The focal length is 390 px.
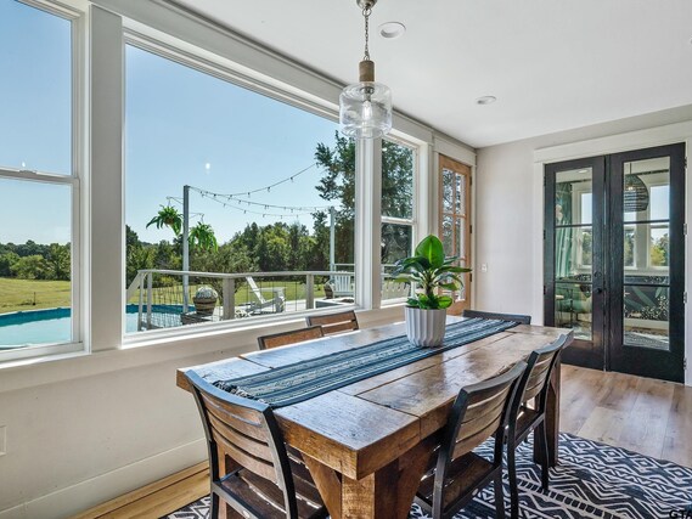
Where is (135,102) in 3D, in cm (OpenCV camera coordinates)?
(-120, -89, 215)

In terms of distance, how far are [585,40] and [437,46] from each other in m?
0.95

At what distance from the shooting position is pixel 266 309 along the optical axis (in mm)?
2883

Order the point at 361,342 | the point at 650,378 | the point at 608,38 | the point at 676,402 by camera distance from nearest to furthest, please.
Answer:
the point at 361,342 < the point at 608,38 < the point at 676,402 < the point at 650,378

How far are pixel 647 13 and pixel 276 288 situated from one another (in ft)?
9.44

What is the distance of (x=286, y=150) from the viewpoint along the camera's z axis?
9.94 ft

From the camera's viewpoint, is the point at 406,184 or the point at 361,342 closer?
the point at 361,342

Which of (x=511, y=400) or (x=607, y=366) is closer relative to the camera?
(x=511, y=400)

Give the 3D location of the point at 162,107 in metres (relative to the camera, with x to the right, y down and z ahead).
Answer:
(-1.10, -0.91, 2.27)

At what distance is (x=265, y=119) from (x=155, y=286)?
146cm

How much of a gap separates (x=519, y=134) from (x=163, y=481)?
4.72 metres

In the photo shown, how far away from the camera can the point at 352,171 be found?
11.8 feet

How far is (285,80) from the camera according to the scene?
9.06 ft

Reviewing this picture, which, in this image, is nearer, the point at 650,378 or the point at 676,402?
the point at 676,402

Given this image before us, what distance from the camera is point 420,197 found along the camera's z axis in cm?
429

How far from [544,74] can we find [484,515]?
304cm

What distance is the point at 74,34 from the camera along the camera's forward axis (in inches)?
74.3

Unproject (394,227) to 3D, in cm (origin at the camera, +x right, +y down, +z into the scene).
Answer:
(50, -33, 404)

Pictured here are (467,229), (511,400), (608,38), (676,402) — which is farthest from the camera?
(467,229)

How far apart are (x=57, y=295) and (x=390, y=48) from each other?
8.12 feet

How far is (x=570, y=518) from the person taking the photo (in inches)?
72.5

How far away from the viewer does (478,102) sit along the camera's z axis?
360 centimetres

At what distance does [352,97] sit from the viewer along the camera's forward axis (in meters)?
1.90
